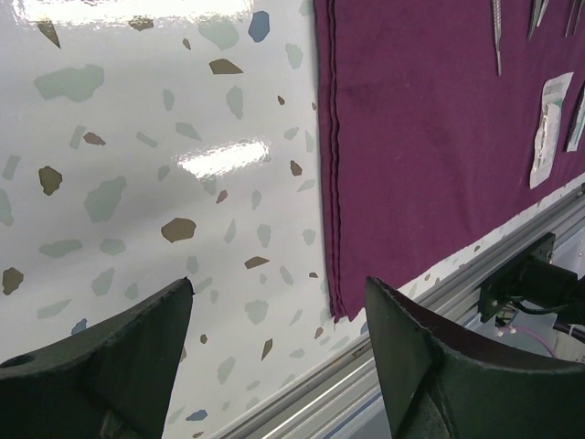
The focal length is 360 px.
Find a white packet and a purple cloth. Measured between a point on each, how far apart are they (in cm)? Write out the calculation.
White packet: pixel (555, 87), depth ≈ 40.9 cm
Purple cloth: pixel (427, 134), depth ≈ 29.3 cm
Offset across the image ≈ 21.0 cm
Depth offset = 40.9 - 29.3 = 11.6 cm
Total distance = √(offset across the image² + depth offset²) = √(21.0² + 11.6²) = 24.0 cm
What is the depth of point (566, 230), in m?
0.62
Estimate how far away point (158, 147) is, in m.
0.18
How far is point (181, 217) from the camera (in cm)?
19.5
